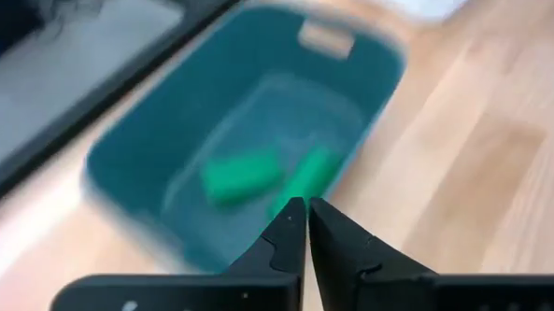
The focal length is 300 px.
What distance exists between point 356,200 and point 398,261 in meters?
0.18

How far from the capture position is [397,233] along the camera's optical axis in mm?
221

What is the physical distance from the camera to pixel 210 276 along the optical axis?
0.113 ft

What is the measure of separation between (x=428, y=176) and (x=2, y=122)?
193.6 centimetres

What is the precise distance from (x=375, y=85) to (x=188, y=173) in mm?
170

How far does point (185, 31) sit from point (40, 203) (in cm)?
22.3

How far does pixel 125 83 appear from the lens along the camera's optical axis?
312 mm

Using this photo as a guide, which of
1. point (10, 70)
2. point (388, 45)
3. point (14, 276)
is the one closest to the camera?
point (388, 45)

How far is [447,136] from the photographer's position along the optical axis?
255 mm

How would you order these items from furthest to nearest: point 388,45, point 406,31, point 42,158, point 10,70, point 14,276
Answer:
point 10,70
point 406,31
point 42,158
point 14,276
point 388,45

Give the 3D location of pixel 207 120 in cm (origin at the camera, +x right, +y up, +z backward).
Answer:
(-6.1, 3.0, -26.6)

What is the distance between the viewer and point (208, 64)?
0.793 feet

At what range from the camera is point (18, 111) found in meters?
1.50

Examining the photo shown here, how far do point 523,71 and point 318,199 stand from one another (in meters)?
0.29

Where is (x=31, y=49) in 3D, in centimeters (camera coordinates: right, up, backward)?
(-141.6, 60.8, -172.8)

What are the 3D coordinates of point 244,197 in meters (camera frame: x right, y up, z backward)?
(-0.026, -0.033, -0.241)

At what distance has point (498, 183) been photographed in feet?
0.76

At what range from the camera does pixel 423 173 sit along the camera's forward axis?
9.49 inches

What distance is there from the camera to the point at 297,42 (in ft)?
0.86

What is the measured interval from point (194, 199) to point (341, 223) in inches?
7.51

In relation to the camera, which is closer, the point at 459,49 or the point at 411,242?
the point at 411,242

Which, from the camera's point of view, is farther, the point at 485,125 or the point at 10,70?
the point at 10,70

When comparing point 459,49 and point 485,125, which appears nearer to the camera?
point 485,125
